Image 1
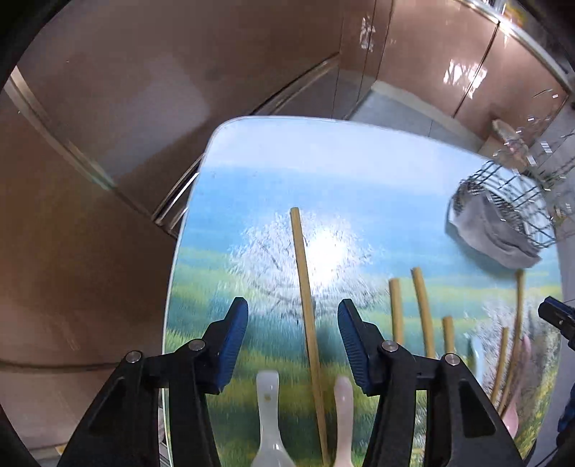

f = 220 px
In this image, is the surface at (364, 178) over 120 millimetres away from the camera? yep
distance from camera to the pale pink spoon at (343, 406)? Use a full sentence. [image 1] The pale pink spoon at (343, 406) lies at roughly 135 millimetres from the camera.
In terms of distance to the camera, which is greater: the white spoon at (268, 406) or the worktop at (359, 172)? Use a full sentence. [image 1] Seen from the camera, of the white spoon at (268, 406) and the worktop at (359, 172) the further one is the worktop.
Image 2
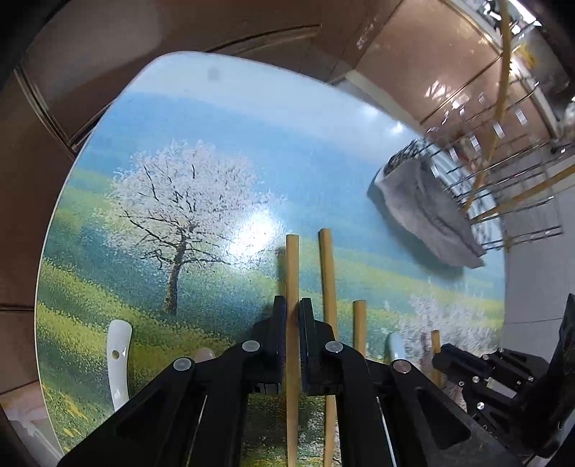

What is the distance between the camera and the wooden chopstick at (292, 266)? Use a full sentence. In this image, the depth of the wooden chopstick at (292, 266) is roughly 130 millimetres.
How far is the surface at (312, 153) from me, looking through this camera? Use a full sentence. In this image, the depth of the surface at (312, 153) is roughly 163 millimetres.
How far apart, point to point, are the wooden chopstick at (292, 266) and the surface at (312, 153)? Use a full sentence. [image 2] The wooden chopstick at (292, 266) and the surface at (312, 153) sit about 92 millimetres from each other.
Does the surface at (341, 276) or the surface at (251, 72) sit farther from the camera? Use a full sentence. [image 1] Checking the surface at (341, 276) against the surface at (251, 72), the farther from the camera turns out to be the surface at (251, 72).
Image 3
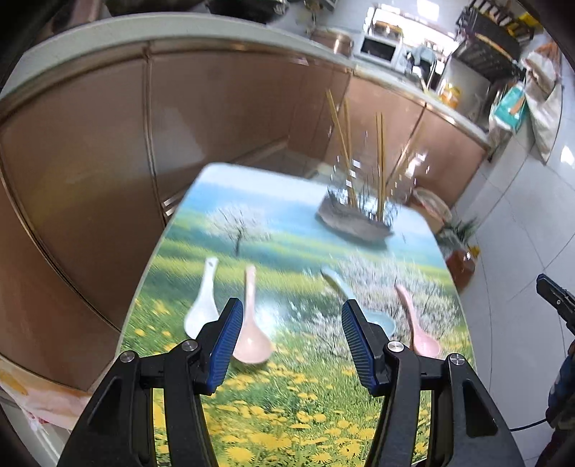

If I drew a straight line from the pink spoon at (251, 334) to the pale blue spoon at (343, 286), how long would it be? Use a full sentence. The pink spoon at (251, 334) and the pale blue spoon at (343, 286) sit about 165 millimetres from each other.
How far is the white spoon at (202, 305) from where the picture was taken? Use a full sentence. From the lens, the white spoon at (202, 305) is about 253 millimetres away.
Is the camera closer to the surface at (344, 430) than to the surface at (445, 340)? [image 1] yep
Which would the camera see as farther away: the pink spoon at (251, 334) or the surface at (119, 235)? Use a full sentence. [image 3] Comparing how far the pink spoon at (251, 334) and the surface at (119, 235) are from the camera, the farther is the surface at (119, 235).
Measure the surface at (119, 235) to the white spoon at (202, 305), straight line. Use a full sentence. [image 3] The straight-line distance between the surface at (119, 235) and the white spoon at (202, 305) is 262 millimetres.
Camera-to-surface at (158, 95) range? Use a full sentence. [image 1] From the lens, the surface at (158, 95) is about 152 millimetres away.
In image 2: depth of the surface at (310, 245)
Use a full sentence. Looking through the camera, the surface at (310, 245) is about 146 millimetres away.
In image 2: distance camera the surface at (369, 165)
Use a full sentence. The distance from the camera to the surface at (369, 165) is 181 millimetres.
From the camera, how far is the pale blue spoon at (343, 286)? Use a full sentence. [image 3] The range from the camera to the pale blue spoon at (343, 286) is 339 millimetres.
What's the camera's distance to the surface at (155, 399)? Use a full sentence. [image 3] The distance between the lens and the surface at (155, 399) is 169 millimetres.
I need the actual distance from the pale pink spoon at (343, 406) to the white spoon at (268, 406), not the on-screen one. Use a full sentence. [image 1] In the real scene, the pale pink spoon at (343, 406) and the white spoon at (268, 406) are separated by 58 millimetres, point to point.
